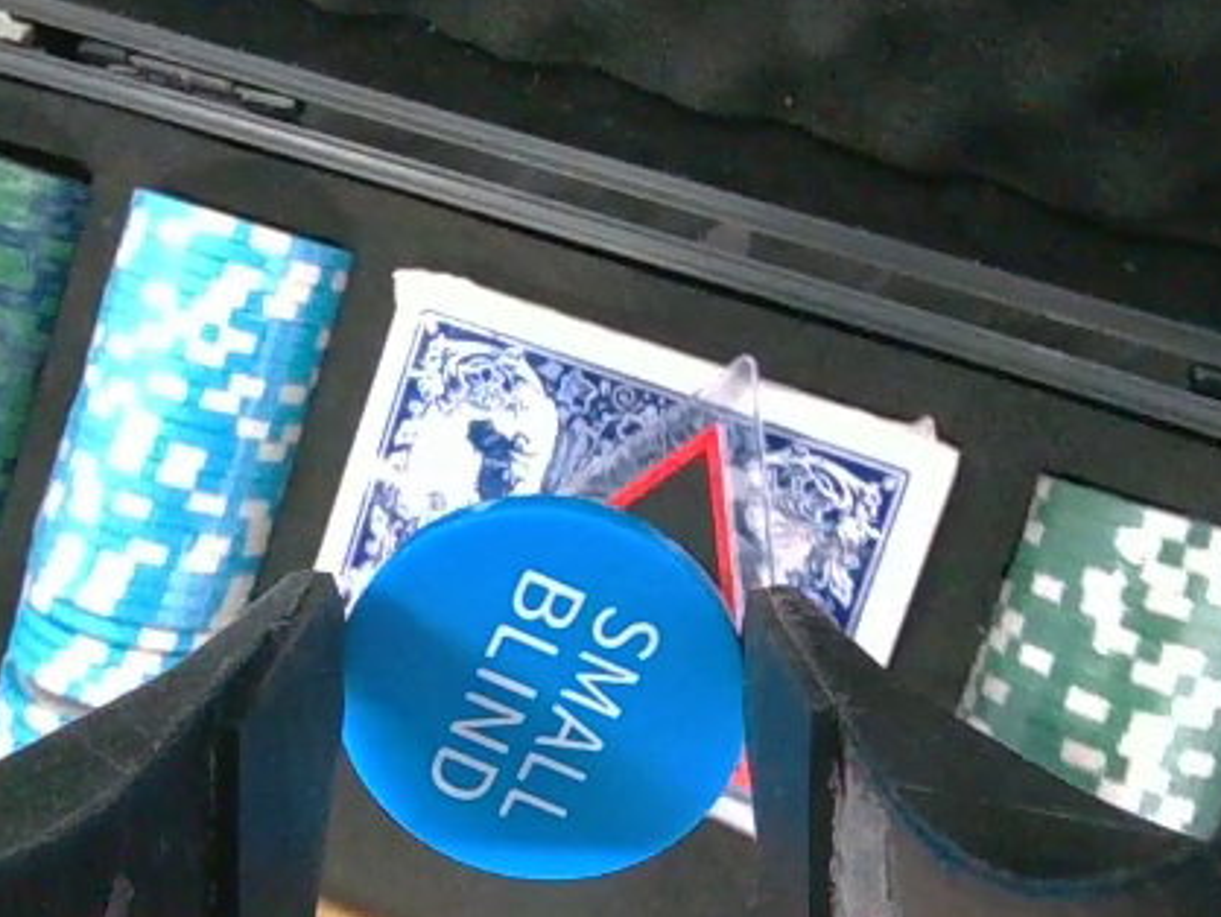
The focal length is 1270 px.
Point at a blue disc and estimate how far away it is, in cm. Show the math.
Pixel: (538, 626)
Endpoints: (544, 497), (544, 880)
Size in pixels = 880 − 497 = 383 px
Real size ≈ 4.7 cm
Distance = focal length × real size / size in pixels = 1270 × 4.7 / 383 = 15.6 cm
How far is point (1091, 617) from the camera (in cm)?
17.4
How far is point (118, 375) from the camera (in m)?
0.20
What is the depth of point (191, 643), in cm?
20.9
